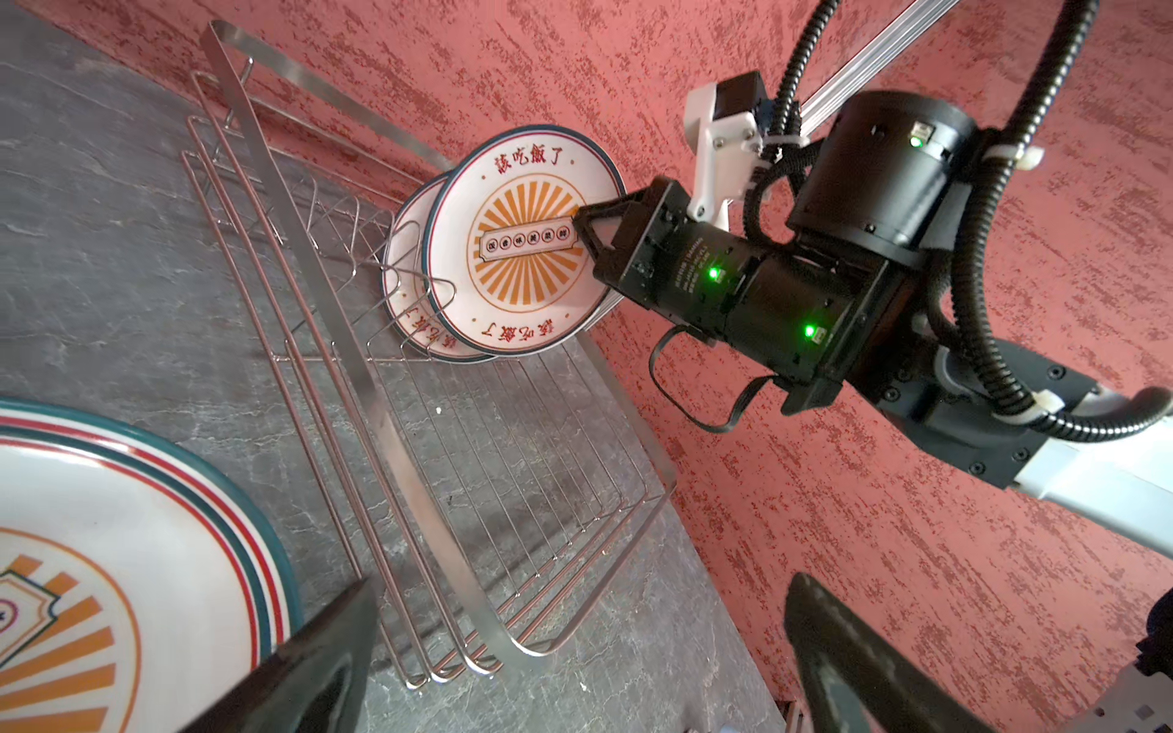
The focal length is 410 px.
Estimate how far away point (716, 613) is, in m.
0.597
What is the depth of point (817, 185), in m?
0.198
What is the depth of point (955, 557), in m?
0.564
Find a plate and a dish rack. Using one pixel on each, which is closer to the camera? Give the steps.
Plate: at (503, 245), depth ≈ 35.0 cm
Dish rack: at (490, 479), depth ≈ 38.6 cm
Compare the depths: 35.0 < 38.6
Closer: plate
